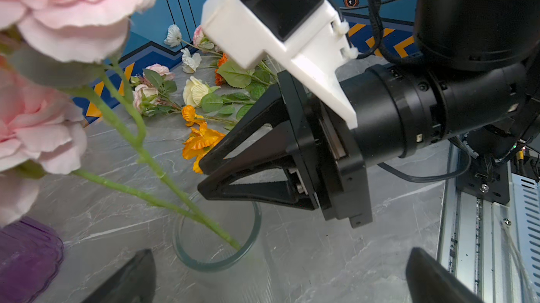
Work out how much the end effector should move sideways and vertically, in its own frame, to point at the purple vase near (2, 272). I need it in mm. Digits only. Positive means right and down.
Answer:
[-335, 212]
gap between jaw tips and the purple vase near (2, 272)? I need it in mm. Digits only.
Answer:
421
